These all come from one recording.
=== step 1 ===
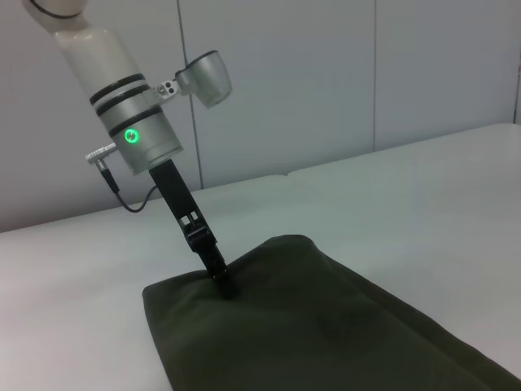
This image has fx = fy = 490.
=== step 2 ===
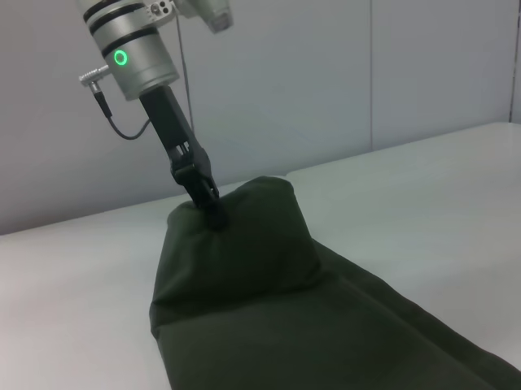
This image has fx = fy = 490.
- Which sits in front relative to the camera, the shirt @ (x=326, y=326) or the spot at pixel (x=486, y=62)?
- The shirt @ (x=326, y=326)
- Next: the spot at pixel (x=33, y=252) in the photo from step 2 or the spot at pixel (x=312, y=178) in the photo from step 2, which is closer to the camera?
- The spot at pixel (x=33, y=252) in the photo from step 2
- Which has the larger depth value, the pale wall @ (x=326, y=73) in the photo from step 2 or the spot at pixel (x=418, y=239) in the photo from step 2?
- The pale wall @ (x=326, y=73) in the photo from step 2
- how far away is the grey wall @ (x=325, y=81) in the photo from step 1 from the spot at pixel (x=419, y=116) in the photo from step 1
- 25.1 centimetres
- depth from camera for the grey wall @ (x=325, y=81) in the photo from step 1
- 95.6 centimetres
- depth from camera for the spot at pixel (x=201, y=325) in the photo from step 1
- 48.2 centimetres
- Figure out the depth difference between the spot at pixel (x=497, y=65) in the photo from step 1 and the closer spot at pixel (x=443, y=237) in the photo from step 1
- 47.7 centimetres
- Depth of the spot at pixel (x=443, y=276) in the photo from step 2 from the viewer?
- 53.3 centimetres
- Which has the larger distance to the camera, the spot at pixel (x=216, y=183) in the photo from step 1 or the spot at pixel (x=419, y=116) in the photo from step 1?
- The spot at pixel (x=419, y=116) in the photo from step 1
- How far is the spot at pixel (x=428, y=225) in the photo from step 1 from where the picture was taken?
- 67.1 centimetres
